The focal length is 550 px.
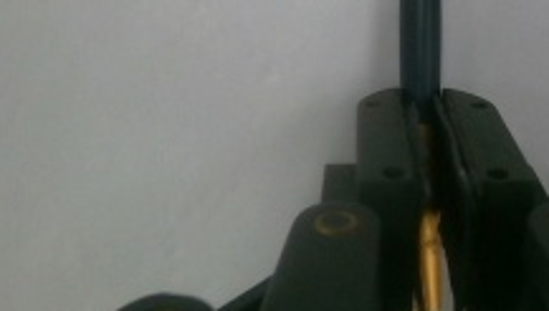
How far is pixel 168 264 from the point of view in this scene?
0.12 m

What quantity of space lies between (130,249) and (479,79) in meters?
0.08

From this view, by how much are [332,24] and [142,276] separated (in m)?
0.06

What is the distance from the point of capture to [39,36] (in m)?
0.12

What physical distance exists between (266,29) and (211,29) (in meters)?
0.01

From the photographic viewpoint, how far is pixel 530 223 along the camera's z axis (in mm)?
64

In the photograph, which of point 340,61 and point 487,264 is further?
point 340,61

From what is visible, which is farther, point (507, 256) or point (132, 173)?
point (132, 173)

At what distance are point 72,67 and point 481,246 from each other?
0.09m

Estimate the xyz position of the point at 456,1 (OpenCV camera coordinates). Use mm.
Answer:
(38, -32, 107)

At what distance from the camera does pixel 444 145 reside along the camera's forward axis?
0.273ft

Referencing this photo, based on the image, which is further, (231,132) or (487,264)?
(231,132)

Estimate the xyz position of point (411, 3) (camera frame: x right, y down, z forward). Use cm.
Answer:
(2.7, -2.9, 10.2)

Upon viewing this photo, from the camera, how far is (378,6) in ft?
0.36

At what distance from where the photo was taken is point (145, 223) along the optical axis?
0.12 meters

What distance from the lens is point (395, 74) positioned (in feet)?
0.35

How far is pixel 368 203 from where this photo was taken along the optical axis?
0.07 meters

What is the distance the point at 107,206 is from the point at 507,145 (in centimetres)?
7.9

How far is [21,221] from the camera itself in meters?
0.12

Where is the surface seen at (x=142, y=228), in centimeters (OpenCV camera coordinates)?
(-2.5, 1.4, 11.7)

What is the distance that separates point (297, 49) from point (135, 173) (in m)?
0.04
